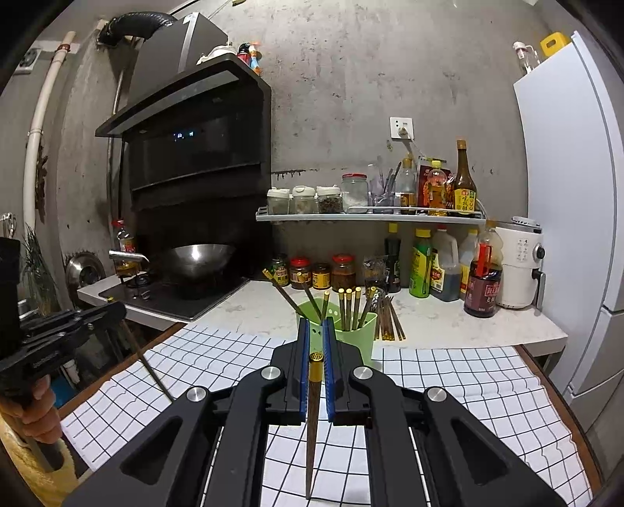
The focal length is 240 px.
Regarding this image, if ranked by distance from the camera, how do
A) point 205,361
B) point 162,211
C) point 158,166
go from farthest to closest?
point 162,211
point 158,166
point 205,361

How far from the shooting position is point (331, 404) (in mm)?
69

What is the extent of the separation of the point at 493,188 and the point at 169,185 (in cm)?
145.0

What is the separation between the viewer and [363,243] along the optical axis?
0.886 meters

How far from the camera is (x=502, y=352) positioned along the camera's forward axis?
0.422m

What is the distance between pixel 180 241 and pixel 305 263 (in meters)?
0.664

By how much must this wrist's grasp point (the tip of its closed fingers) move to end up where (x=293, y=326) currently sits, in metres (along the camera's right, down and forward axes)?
(-0.062, 0.129, 0.520)

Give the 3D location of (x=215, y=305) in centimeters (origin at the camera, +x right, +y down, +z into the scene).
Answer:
(-34.8, 13.5, 77.9)

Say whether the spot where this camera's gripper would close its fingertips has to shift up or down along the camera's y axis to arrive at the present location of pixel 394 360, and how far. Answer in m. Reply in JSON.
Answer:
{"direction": "down", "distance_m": 0.168}

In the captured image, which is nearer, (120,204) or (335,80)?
(335,80)

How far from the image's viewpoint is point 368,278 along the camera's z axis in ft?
2.769

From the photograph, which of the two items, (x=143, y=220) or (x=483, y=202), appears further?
(x=143, y=220)

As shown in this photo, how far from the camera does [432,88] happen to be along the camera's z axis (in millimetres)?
659

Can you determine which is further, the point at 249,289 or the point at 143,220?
the point at 143,220

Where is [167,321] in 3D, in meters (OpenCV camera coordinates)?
(-0.475, 0.176, 0.654)

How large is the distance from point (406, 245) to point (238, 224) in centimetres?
67.8

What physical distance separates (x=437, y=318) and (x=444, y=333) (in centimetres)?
8.7

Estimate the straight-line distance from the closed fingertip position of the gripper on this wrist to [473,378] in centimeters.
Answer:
43.6

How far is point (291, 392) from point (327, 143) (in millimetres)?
909

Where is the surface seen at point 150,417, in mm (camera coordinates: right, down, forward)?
(-286, 263, 280)

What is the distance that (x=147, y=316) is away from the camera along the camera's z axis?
2.248 feet

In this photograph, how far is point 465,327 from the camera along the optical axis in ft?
1.877

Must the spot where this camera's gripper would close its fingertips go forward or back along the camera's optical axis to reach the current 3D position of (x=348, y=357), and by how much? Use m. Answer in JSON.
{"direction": "back", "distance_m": 0.037}

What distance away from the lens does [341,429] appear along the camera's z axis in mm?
307

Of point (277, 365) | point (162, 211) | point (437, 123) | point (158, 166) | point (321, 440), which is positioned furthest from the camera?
point (162, 211)

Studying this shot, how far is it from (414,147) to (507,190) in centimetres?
43.2

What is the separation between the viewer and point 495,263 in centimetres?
57.2
